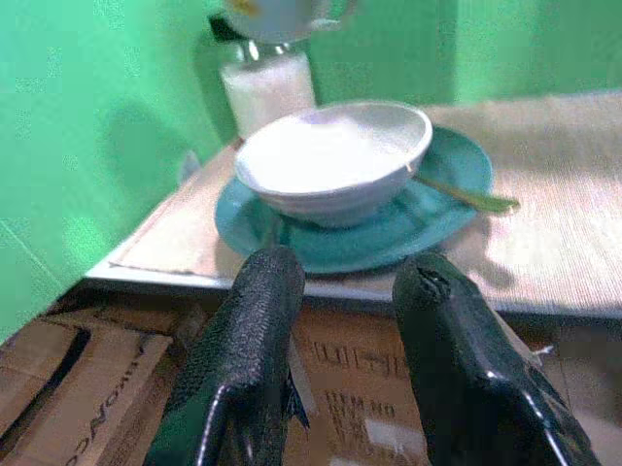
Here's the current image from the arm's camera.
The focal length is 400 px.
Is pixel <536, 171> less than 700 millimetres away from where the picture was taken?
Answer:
yes
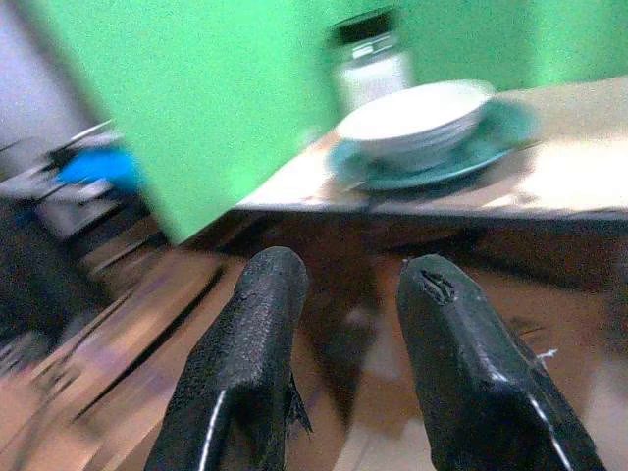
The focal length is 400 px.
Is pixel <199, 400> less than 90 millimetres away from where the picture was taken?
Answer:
yes
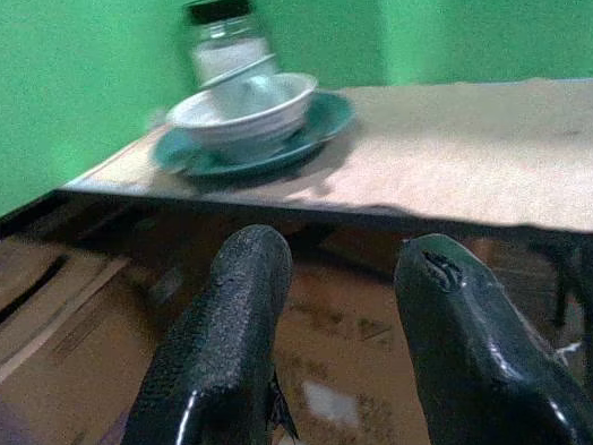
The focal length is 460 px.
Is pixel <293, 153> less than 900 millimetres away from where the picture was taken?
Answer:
yes
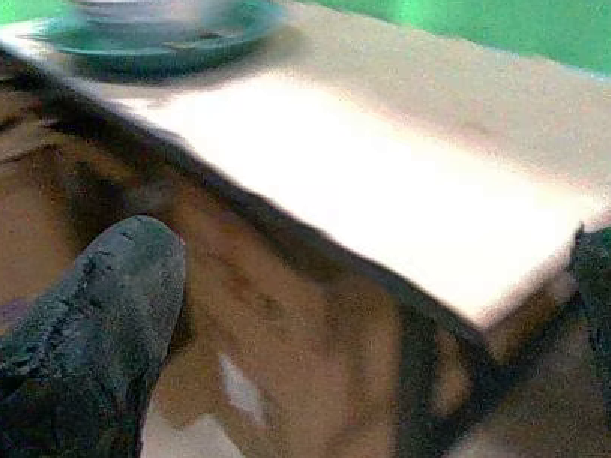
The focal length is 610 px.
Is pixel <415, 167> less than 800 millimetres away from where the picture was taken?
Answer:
yes
